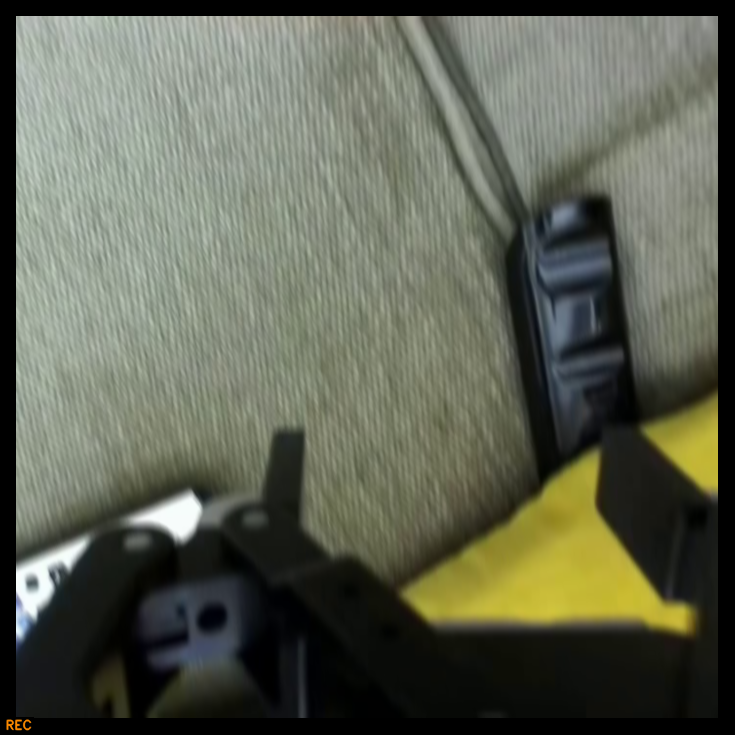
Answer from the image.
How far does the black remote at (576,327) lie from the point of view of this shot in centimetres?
29.1 cm
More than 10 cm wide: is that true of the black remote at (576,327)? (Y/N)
N
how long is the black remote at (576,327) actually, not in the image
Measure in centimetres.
10.3 cm
